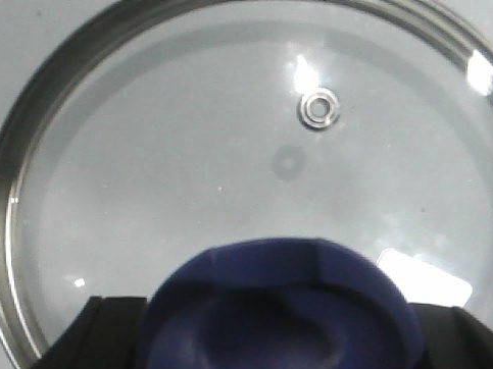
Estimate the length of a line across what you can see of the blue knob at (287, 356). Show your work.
Actual size: about 5.3 cm
Edge pixels: (137, 366), (423, 348)
Apparent size = sqrt((423 - 137)^2 + (366 - 348)^2) = 287 px
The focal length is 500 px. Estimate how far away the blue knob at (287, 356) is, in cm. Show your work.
Depth = focal length * actual size / apparent size = 500 * 5.3 / 287 = 9.2 cm
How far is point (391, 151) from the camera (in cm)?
15.3
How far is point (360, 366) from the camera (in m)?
0.095
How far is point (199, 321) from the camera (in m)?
0.092
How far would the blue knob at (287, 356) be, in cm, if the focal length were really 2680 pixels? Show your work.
Depth = focal length * actual size / apparent size = 2680 * 5.3 / 287 = 49.5 cm
